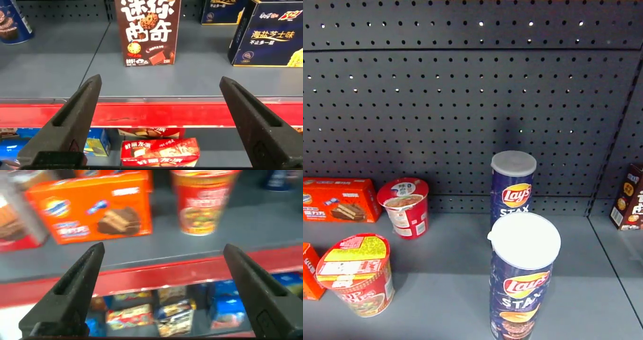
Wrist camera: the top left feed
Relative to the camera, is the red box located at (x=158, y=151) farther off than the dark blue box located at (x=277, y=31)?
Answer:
yes
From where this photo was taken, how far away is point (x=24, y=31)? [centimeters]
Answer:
35.0 centimeters
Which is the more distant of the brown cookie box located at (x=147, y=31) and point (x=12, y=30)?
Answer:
point (x=12, y=30)
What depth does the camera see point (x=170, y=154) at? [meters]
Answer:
0.474 meters
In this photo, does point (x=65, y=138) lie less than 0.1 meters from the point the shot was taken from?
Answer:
yes
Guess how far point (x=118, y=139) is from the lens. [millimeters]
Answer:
605 millimeters
